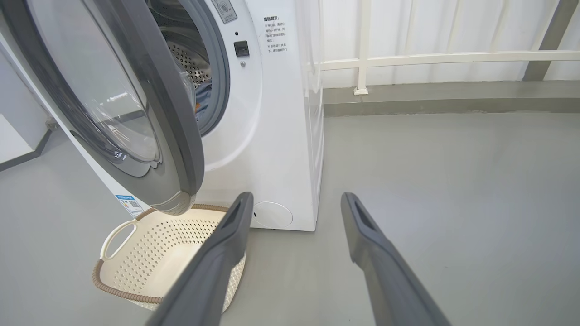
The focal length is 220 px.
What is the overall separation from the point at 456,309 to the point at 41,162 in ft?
6.115

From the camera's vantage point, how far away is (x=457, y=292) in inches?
16.77

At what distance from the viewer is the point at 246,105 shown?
15.64 inches

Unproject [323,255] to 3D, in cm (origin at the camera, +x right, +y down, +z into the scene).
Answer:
(8.2, 22.0, 52.9)

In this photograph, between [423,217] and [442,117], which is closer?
[423,217]

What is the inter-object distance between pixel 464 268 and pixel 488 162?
0.444 metres

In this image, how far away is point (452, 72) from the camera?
1081 mm

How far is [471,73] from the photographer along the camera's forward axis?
1065 millimetres

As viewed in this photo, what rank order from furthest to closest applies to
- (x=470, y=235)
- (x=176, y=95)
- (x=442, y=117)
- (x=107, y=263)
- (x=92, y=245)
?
(x=442, y=117) > (x=92, y=245) > (x=470, y=235) > (x=107, y=263) > (x=176, y=95)

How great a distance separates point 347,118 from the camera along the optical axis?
3.613ft

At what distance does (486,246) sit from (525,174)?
0.351 metres

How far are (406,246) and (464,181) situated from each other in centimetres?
32.4

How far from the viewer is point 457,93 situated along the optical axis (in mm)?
1011

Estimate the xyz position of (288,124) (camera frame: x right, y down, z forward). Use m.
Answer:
(-0.001, -0.066, 0.388)

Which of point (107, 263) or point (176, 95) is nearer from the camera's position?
point (176, 95)

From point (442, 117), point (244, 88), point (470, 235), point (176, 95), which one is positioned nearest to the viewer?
point (176, 95)

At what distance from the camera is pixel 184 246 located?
23.42 inches

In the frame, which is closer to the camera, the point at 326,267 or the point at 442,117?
the point at 326,267

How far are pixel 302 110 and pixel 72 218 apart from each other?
3.054 feet

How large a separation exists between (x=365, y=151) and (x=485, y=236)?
0.440 metres

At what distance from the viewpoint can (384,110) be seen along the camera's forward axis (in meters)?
1.067

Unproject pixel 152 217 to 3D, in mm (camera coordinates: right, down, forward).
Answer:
(-335, 134, 542)

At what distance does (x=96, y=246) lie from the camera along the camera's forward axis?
63.9 centimetres
